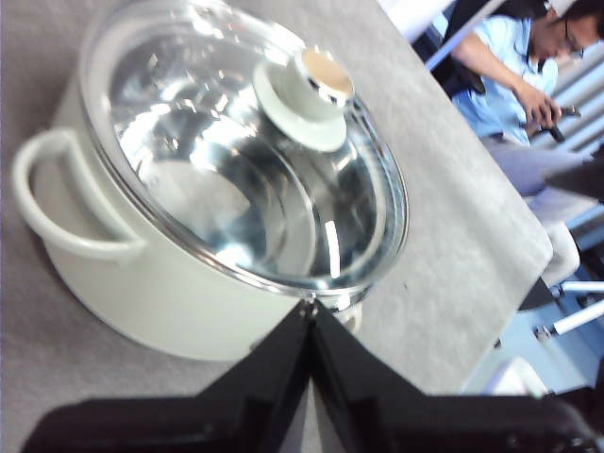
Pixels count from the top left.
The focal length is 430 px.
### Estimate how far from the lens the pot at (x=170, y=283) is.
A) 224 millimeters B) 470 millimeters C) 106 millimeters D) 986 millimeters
A

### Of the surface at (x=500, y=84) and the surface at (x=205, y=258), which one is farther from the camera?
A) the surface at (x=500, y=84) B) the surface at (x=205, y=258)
A

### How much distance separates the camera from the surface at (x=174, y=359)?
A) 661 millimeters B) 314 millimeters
B

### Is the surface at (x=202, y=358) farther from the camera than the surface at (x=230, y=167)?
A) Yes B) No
B

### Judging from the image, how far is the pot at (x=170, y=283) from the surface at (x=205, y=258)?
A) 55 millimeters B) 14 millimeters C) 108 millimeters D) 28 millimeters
D

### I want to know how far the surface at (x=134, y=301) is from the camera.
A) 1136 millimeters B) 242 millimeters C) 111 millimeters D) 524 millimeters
B

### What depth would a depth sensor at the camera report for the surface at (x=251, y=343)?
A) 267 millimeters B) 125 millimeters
A

